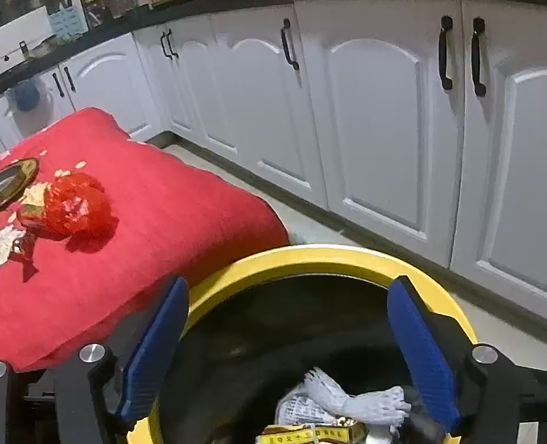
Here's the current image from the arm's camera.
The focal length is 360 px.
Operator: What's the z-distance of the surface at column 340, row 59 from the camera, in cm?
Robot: The camera is 67.3 cm from the surface at column 340, row 59.
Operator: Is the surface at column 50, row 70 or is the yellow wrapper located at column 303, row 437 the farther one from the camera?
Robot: The surface at column 50, row 70.
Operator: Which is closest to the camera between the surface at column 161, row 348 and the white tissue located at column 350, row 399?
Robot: It's the surface at column 161, row 348.
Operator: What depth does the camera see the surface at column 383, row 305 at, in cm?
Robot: Somewhere near 31.1 cm.
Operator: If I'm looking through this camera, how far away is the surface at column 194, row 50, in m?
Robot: Estimated at 1.136 m.
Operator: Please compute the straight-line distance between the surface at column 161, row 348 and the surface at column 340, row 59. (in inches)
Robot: Looks like 27.7 in.
